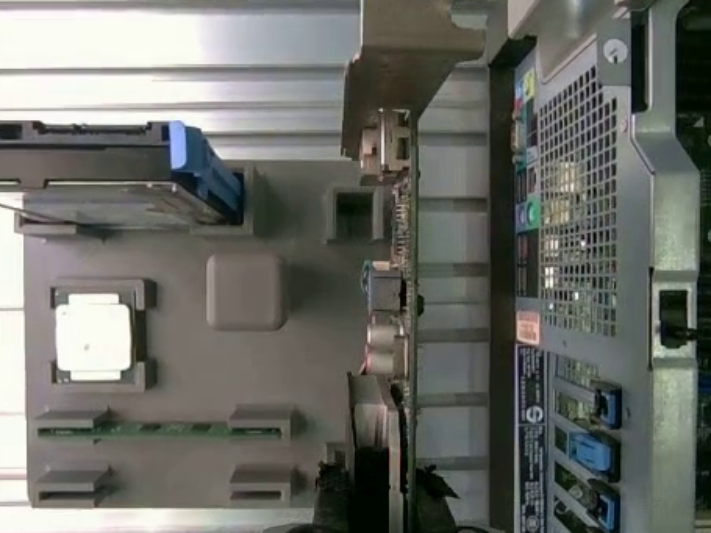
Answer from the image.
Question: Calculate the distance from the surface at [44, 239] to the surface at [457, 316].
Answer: It's about 25.1 centimetres.

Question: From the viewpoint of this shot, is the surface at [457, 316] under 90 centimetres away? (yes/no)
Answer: Yes

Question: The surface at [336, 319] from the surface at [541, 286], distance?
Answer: About 12.1 centimetres apart.

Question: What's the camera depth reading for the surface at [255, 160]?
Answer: 37.1 centimetres, roughly.

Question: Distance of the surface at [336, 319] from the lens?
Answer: Roughly 37.2 centimetres from the viewpoint.

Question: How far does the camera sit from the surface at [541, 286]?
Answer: The depth is 32.2 centimetres.

